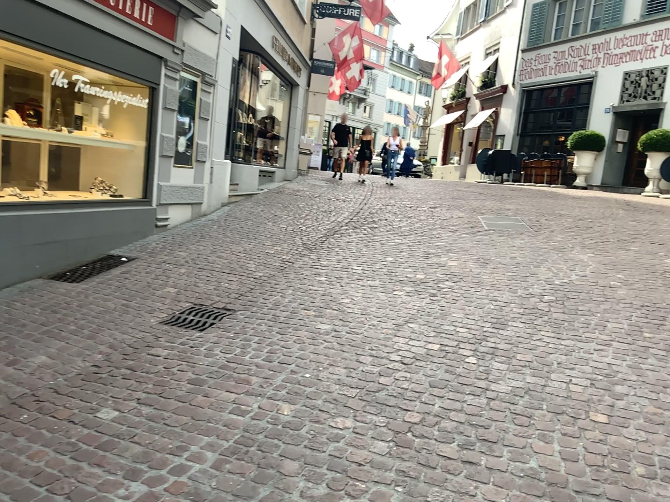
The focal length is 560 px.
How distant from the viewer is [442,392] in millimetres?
3016

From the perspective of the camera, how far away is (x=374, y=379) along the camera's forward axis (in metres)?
3.15

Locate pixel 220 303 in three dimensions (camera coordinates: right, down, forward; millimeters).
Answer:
(-903, 429, 4598)

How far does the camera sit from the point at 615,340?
393cm

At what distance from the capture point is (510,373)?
328 cm

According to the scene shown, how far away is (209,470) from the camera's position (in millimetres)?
2244

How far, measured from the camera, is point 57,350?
3.40 meters

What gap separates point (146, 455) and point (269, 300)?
7.96 feet

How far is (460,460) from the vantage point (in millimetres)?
2377

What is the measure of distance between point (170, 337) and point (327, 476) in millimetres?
1868

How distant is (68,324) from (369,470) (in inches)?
98.7

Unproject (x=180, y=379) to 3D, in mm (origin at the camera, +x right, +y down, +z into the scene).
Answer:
(-823, 707, 3088)

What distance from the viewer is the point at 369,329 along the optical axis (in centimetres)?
398

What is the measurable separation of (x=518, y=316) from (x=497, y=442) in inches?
80.1

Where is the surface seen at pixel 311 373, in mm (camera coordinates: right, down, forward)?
(-104, 701, 3193)

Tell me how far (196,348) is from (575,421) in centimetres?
222

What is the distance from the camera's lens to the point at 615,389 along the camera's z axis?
311 cm

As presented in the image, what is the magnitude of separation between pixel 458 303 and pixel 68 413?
314cm
